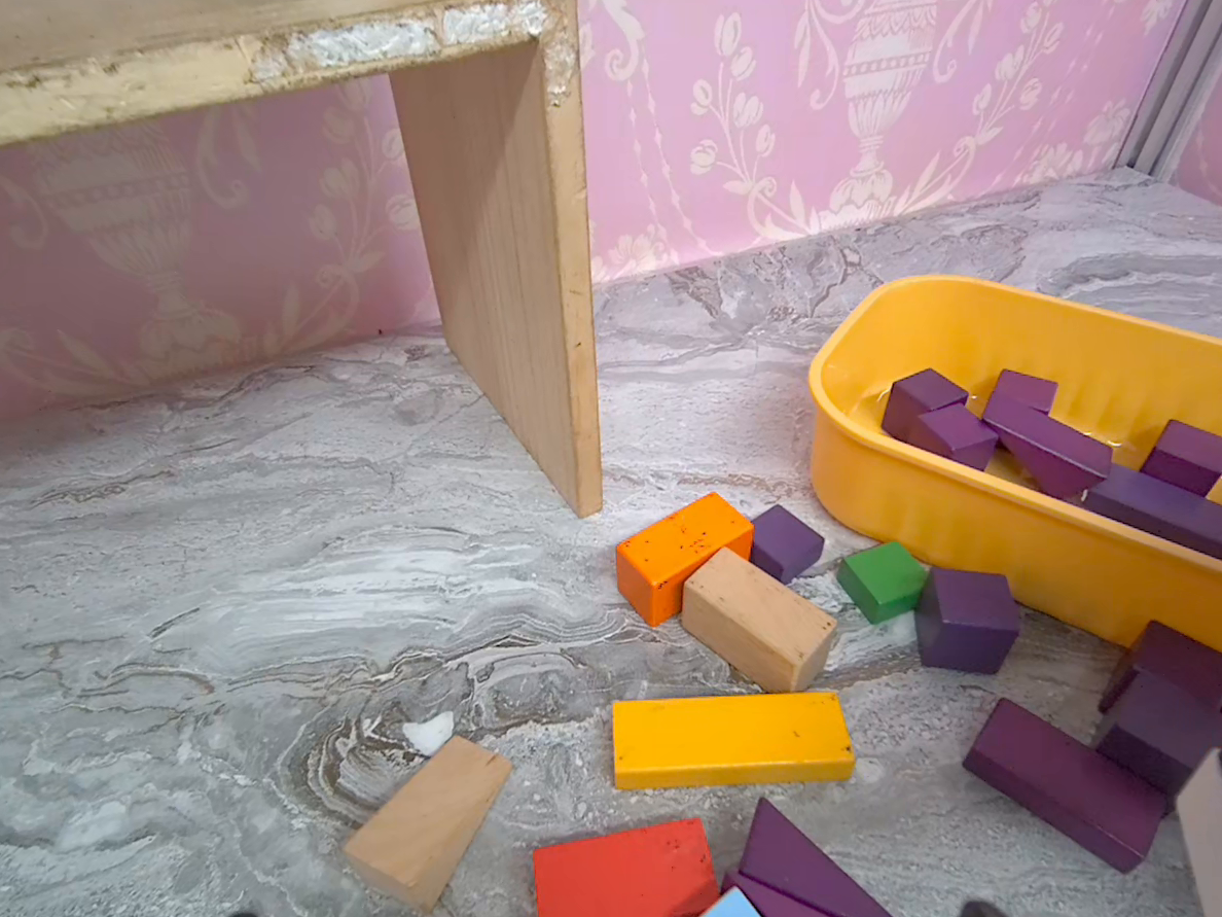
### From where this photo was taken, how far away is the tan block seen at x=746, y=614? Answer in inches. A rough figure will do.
11 in

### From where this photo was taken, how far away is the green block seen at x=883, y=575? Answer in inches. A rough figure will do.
13 in

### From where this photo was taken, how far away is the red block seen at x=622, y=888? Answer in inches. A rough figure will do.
9 in

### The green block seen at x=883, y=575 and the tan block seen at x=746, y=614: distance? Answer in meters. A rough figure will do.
0.08 m

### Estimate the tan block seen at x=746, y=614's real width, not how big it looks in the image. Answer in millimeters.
38 mm

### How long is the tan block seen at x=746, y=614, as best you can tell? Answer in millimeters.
64 mm

